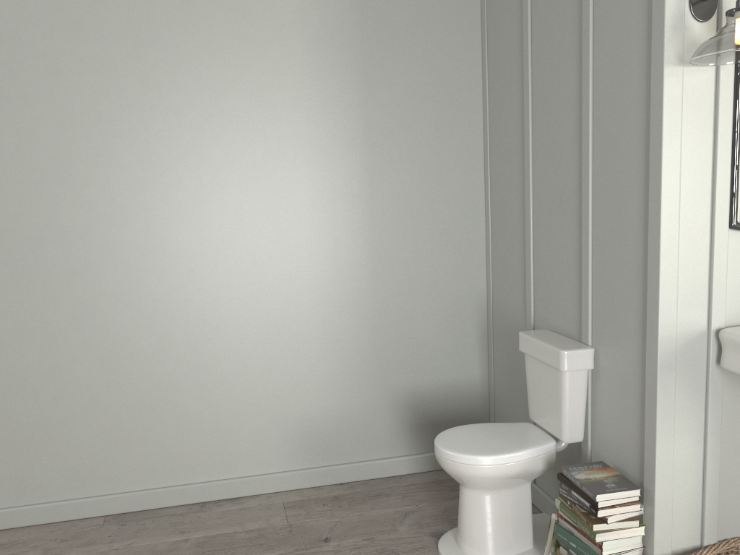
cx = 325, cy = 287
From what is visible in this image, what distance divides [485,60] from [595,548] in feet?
6.52

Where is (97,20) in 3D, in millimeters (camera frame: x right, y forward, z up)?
(-904, 2542, 1062)

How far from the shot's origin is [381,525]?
8.54 feet

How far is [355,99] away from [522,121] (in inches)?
27.9

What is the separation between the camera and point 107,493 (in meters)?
2.81

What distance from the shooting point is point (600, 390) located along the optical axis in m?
2.17

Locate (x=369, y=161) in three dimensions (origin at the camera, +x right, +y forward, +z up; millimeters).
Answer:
(196, 2812, 555)

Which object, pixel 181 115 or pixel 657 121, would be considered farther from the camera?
pixel 181 115

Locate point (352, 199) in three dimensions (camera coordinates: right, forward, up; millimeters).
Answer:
(120, 2823, 388)

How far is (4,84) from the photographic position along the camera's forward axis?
2.52 m

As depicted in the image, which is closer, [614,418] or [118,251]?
[614,418]

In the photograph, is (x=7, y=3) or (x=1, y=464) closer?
(x=7, y=3)

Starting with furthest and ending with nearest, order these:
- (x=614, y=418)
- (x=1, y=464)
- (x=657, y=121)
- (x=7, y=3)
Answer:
1. (x=1, y=464)
2. (x=7, y=3)
3. (x=614, y=418)
4. (x=657, y=121)

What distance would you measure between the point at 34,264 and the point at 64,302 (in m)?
0.20

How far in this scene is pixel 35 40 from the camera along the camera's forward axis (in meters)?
2.51

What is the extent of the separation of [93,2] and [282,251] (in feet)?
4.08

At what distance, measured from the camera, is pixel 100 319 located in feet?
8.87

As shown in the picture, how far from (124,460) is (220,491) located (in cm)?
45

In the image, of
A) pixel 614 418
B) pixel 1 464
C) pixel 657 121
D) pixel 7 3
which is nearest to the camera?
pixel 657 121

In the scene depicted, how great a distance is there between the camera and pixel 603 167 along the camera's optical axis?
205 centimetres

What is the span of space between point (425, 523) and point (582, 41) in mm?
1885

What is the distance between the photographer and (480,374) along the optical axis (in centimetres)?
305

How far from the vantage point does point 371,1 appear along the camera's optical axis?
8.91ft
